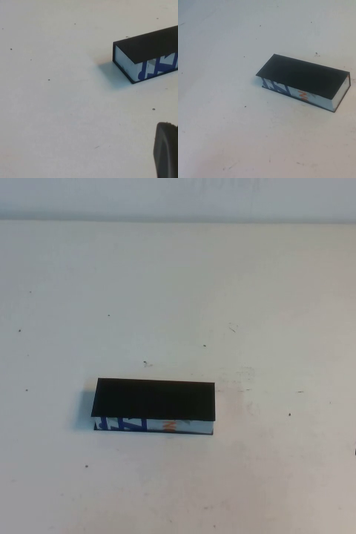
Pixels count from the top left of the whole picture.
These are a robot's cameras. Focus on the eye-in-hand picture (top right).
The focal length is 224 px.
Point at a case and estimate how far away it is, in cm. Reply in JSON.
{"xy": [304, 80], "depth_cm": 42.3}
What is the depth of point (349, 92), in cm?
43.2
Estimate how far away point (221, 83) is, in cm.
54.6
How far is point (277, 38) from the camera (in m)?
0.596
